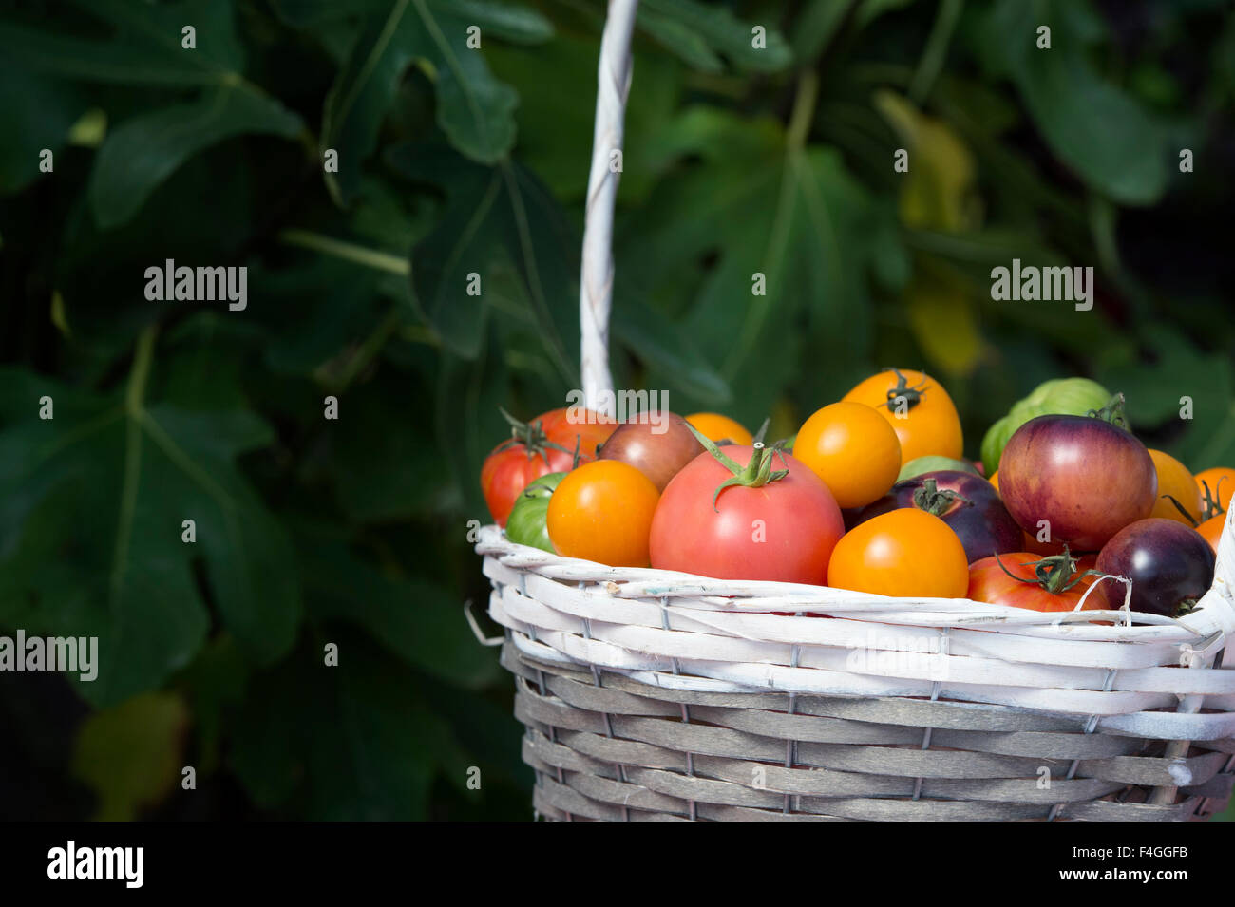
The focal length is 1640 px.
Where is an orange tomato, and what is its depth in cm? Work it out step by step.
Position in the image: (901, 557)
Opposite edges: (832, 556), (966, 560)
Apparent size = √((966 − 832)² + (560 − 556)²) = 134 px
Actual size ≈ 4.8 cm
Depth = focal length × actual size / apparent size = 1640 × 4.8 / 134 = 58.7 cm
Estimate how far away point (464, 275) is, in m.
0.879
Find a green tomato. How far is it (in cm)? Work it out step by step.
Position in the image: (1042, 406)
Opposite edges: (982, 445), (1095, 382)
Apparent size = √((1095 − 982)² + (445 − 382)²) = 129 px
Actual size ≈ 5.7 cm
Depth = focal length × actual size / apparent size = 1640 × 5.7 / 129 = 72.5 cm
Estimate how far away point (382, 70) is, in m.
0.871
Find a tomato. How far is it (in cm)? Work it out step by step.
Position in the image: (748, 519)
Opposite edges: (655, 516), (841, 520)
Apparent size = √((841 − 655)² + (520 − 516)²) = 186 px
Actual size ≈ 6.9 cm
Depth = focal length × actual size / apparent size = 1640 × 6.9 / 186 = 60.8 cm
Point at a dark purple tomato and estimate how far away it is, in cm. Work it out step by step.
Position in the image: (956, 510)
Opposite edges: (892, 487), (1020, 532)
Apparent size = √((1020 − 892)² + (532 − 487)²) = 136 px
Actual size ≈ 5.4 cm
Depth = focal length × actual size / apparent size = 1640 × 5.4 / 136 = 65.1 cm
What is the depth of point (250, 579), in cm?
97.9
